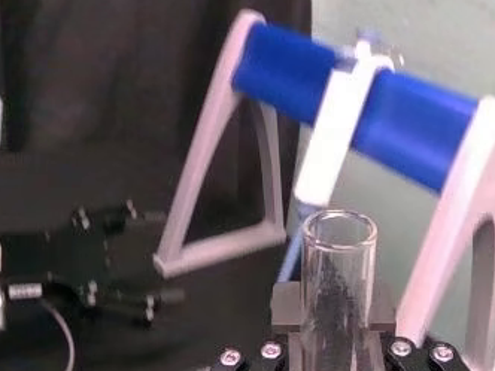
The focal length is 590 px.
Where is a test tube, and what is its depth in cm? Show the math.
Location: (337, 236)
Endpoints: (303, 314), (367, 316)
Size in the image = √((367 − 303)² + (316 − 314)²) = 64 px
Real size ≈ 1.5 cm
Depth = focal length × real size ÷ size in the image = 590 × 1.5 ÷ 64 = 13.8 cm
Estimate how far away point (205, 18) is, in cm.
90.9
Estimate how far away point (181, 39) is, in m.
0.90
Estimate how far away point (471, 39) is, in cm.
81.8
